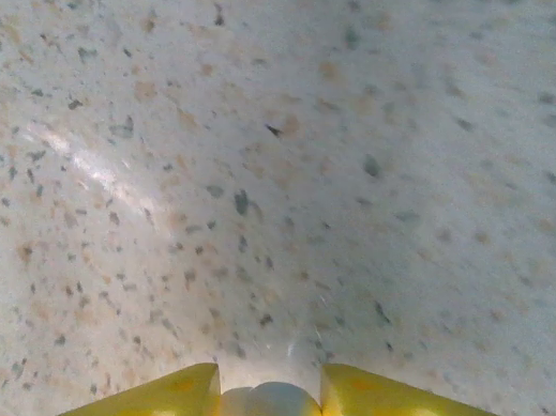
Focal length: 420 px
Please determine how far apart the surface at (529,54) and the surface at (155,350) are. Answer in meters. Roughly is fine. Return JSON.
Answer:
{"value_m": 0.10}
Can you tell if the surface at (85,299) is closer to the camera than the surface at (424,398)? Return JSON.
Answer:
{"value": false}
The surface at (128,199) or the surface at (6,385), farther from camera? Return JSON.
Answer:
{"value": "surface at (6,385)"}
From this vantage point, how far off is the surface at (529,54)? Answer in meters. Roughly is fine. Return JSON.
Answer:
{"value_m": 0.07}
